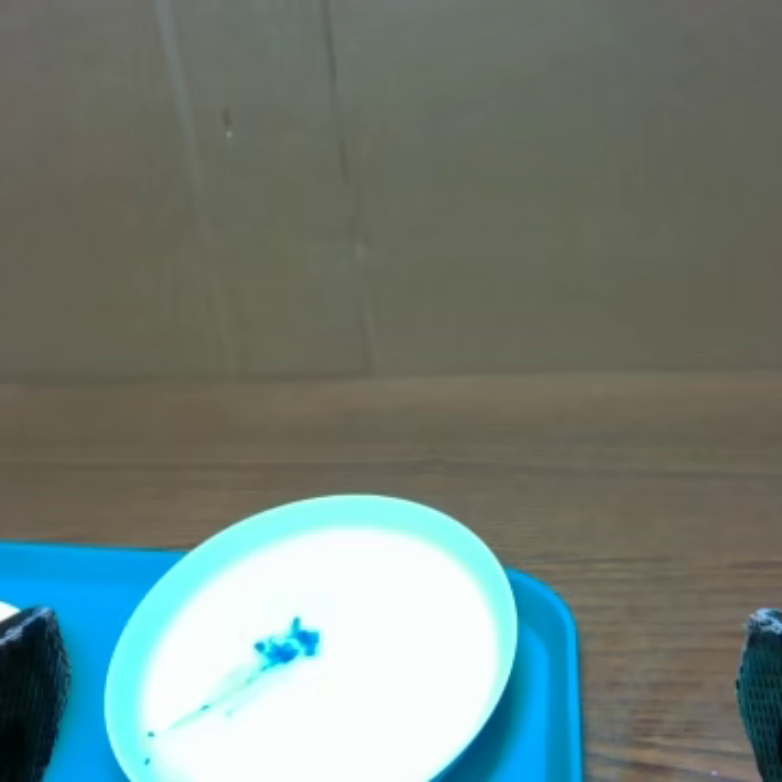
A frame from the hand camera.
how much further forward from the fingertips to the blue plate @ x=81, y=578
In m, please. Leave out the unit.
Answer: 0.260
Compute the lateral displacement of the blue plate @ x=81, y=578 from the center of the fingertips. In m, please. Leave out the unit. Use signs: + is right.
Answer: -0.192
